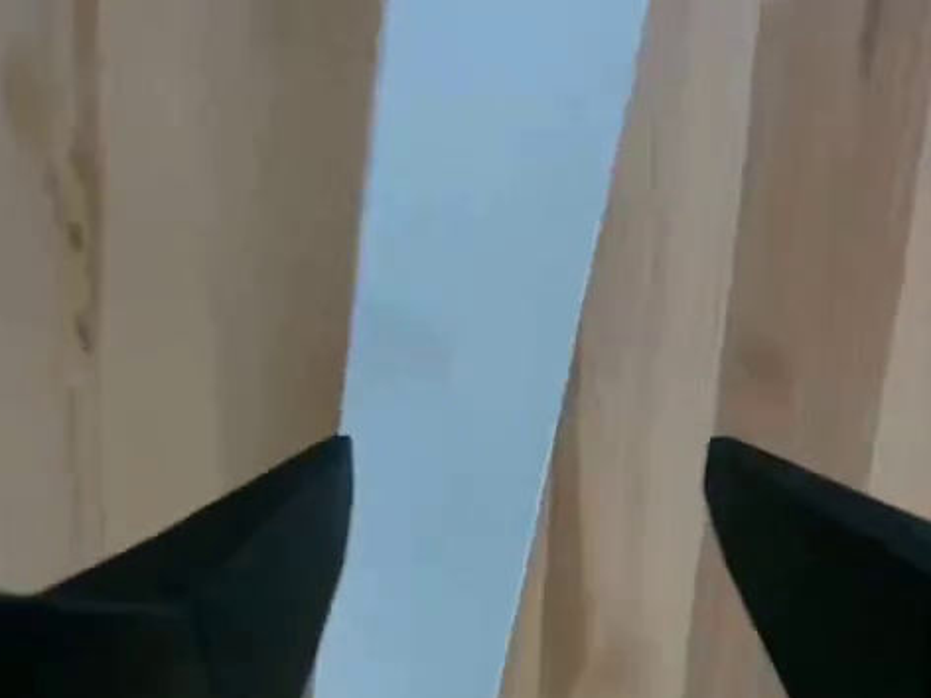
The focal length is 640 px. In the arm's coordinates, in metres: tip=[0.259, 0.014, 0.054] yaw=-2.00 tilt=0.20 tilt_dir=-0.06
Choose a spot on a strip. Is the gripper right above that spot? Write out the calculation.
Strip: pixel (474, 296)
Spot straight below the gripper: (530, 381)
Error right in the image: about -0.015 m
Error up in the image: about 0.024 m
Image right, in the arm's axes = (cos(yaw), sin(yaw)) = (cos(-2.00), sin(-2.00)) = (-0.416, -0.909)
Image up, in the arm's axes = (-sin(yaw), cos(yaw)) = (0.909, -0.416)
Move = error right * image right + error up * image up = -0.015 * (-0.416, -0.909) + 0.024 * (0.909, -0.416) = (0.028, 0.004) m
Target = tip + move = (0.259, 0.014) + (0.028, 0.004) = (0.287, 0.018) m
Distance to move = sqrt(0.028^2 + 0.004^2) = 0.028 m
Lined up (within 0.02 m)? 0.028 >= 0.02, so no
